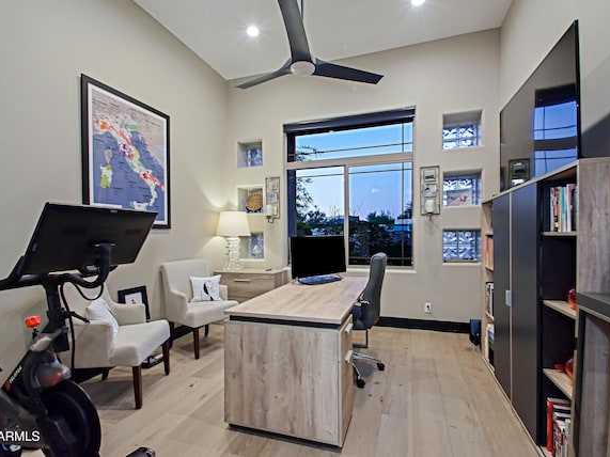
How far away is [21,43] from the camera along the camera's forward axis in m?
2.23

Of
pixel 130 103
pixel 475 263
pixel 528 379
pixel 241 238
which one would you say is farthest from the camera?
pixel 241 238

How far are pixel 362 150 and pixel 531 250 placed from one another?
2.88 metres

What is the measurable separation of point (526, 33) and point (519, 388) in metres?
3.06

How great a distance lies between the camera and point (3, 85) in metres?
2.12

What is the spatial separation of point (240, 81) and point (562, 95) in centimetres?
412

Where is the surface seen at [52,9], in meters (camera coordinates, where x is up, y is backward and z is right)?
(1.75, -2.43, -2.01)

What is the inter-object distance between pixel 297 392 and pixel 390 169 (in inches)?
127

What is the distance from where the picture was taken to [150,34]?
3.38 metres

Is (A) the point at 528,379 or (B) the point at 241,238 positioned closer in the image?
(A) the point at 528,379

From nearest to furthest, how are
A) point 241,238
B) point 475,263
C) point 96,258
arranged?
point 96,258
point 475,263
point 241,238

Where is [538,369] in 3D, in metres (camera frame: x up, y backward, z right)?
(-0.81, -1.74, 1.33)

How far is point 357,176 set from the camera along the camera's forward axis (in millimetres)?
4342

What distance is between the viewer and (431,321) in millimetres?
3841

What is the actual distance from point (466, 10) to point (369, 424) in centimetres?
406

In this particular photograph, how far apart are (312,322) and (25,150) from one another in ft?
7.96

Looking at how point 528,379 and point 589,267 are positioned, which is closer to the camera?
point 589,267

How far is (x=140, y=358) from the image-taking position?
2.25m

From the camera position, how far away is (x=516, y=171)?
252 cm

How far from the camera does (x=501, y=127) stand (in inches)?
119

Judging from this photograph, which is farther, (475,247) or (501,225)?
(475,247)

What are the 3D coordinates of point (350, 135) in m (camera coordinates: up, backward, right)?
(1.36, -4.43, 0.67)

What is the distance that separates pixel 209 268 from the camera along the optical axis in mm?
4291
